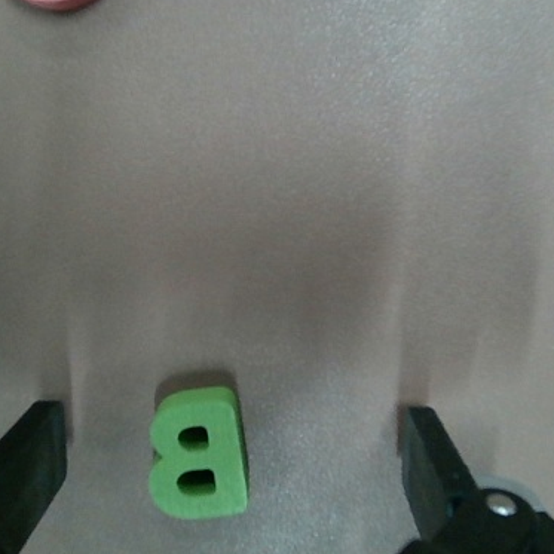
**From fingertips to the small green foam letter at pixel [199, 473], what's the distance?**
17 millimetres, roughly.

